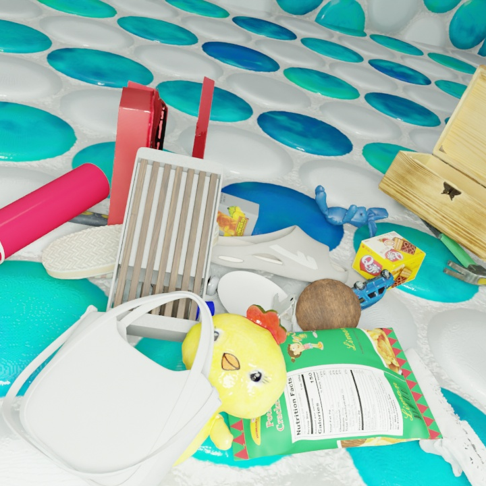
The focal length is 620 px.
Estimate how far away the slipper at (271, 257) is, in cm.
104.9
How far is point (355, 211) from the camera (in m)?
1.224
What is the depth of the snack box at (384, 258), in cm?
115.3
